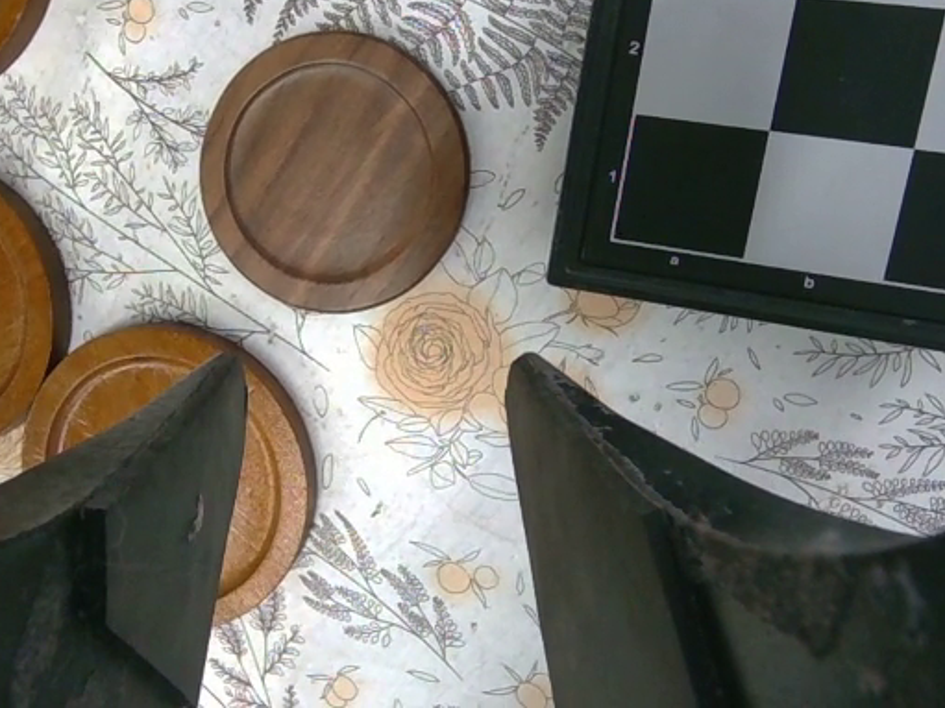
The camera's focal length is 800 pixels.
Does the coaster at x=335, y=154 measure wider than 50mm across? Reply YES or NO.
YES.
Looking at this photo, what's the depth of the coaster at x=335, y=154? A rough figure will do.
Approx. 26cm.
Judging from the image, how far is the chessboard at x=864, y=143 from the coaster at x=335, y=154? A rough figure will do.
Approx. 15cm.
